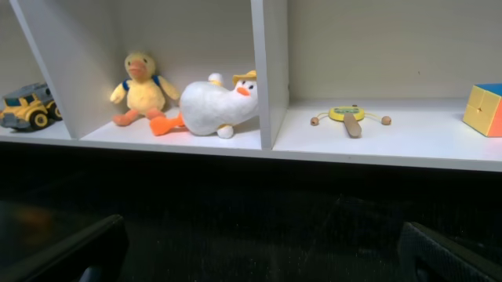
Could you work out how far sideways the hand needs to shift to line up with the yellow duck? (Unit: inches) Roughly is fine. 8 left
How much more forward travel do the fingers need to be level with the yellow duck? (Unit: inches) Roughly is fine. 14
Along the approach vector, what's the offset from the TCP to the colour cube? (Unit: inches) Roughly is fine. 9
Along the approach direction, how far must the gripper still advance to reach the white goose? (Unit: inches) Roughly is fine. 10
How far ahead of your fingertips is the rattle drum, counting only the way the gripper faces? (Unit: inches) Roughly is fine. 10
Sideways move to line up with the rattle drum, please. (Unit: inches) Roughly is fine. 5 right
